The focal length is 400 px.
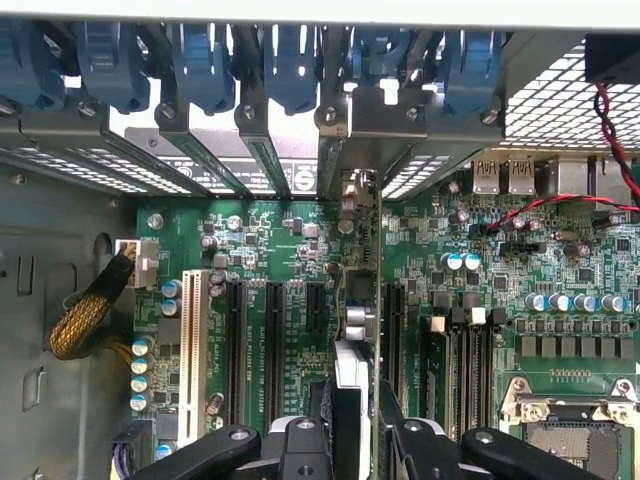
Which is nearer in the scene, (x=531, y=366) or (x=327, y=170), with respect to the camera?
(x=327, y=170)

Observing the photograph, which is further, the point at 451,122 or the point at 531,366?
the point at 531,366

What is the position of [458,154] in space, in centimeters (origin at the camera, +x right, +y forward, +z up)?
(4.0, 11.3, 2.6)

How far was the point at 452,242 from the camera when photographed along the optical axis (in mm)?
210

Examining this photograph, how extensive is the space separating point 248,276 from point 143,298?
0.06 meters

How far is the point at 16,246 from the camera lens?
5.32 inches

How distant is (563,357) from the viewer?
0.681ft

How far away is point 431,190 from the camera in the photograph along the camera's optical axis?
0.21 m

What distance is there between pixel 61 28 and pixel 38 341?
0.12 m

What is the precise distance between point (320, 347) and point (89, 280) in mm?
116

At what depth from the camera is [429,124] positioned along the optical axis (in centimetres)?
9.9

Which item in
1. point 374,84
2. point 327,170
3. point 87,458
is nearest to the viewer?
point 374,84

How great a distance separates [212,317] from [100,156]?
107 millimetres

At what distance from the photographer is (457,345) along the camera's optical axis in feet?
0.67

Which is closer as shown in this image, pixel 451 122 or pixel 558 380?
pixel 451 122

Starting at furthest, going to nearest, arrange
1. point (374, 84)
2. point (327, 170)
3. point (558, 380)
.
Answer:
point (558, 380)
point (327, 170)
point (374, 84)

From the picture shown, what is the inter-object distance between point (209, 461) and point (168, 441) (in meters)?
0.13

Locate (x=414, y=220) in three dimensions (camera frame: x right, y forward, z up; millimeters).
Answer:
(51, 210, 13)

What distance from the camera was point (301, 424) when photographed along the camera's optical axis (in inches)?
4.33

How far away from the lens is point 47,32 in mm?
87

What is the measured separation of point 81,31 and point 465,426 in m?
0.22

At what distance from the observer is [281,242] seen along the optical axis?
0.21 m

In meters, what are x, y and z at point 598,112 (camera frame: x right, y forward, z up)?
(0.068, 0.094, 0.032)
